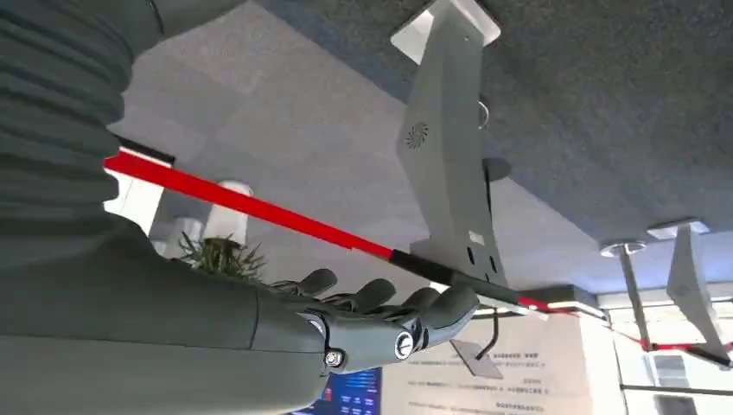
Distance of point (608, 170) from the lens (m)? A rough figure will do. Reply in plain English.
Maybe 2.3 m.
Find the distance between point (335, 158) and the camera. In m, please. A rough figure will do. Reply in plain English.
It's about 2.3 m away.
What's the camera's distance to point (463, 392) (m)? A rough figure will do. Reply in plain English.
It's about 5.3 m away.
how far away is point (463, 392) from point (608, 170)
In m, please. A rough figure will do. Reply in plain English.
Estimated: 4.2 m.
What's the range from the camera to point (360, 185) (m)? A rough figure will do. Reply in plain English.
About 2.6 m.
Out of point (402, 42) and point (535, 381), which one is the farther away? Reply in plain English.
Point (535, 381) is the farther one.
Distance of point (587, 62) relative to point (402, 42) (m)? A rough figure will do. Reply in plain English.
About 0.8 m apart.
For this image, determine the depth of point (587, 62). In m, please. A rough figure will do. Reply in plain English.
1.5 m from the camera.
